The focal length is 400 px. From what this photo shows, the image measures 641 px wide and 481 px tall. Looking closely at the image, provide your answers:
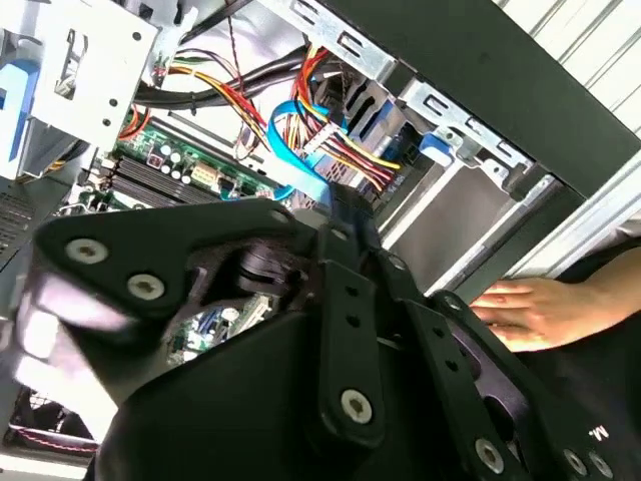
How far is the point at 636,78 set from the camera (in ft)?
1.183

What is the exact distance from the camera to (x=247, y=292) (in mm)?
109

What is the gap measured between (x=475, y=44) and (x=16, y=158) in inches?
8.19

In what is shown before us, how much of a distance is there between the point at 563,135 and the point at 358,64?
0.107m

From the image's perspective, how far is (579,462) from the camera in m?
0.080

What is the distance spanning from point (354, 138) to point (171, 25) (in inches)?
5.27

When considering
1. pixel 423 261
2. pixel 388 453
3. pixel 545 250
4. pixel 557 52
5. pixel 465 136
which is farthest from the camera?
pixel 545 250

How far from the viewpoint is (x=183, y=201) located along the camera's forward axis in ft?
1.183

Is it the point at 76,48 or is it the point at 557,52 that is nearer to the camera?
the point at 76,48

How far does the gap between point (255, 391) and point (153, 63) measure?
0.255 metres

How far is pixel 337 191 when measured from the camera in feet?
0.521

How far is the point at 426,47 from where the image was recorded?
0.160 metres

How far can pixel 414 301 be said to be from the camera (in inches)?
4.46

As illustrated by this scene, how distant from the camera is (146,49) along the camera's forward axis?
160 millimetres

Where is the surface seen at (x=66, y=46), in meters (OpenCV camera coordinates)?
(-0.100, -0.076, 0.156)

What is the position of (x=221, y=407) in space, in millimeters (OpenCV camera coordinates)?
(-15, 27, 62)

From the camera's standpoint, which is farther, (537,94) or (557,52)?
(557,52)

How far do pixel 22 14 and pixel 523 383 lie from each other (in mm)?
205

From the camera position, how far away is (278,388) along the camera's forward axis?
0.070 metres

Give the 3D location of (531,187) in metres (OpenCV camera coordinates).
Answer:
(0.113, -0.027, 0.210)

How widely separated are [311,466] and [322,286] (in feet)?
0.133

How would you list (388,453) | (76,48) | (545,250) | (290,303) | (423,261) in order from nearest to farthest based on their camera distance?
(388,453), (290,303), (76,48), (423,261), (545,250)

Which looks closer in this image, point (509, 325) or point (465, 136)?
point (465, 136)
